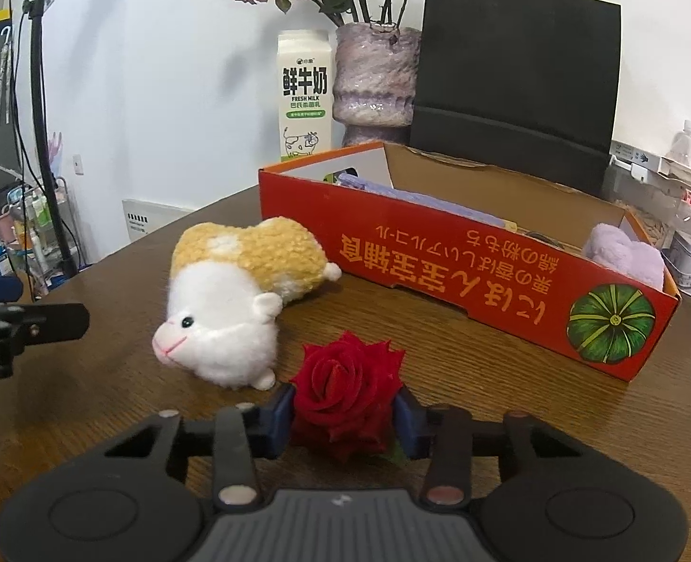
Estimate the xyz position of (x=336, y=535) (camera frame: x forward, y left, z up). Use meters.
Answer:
(0.044, 0.001, -0.038)

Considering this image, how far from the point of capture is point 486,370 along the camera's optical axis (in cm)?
19.1

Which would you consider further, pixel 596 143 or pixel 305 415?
pixel 596 143

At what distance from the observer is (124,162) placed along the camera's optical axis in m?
0.918

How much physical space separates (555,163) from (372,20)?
0.290m

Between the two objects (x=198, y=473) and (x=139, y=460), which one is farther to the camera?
(x=198, y=473)

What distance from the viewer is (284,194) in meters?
0.275

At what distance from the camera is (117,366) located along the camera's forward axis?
18.0 centimetres

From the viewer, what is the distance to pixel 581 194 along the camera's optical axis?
327 millimetres

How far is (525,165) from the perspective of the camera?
373 mm

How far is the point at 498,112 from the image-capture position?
1.198ft

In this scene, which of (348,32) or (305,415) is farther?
(348,32)

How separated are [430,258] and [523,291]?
0.064 meters

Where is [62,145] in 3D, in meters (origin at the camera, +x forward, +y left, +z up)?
(1.089, 1.220, 0.619)

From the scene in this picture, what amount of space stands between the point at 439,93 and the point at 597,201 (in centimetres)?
22.9

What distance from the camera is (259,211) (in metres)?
0.406

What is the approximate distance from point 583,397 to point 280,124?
1.472 ft

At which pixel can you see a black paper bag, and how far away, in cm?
[516, 73], 33.2 cm
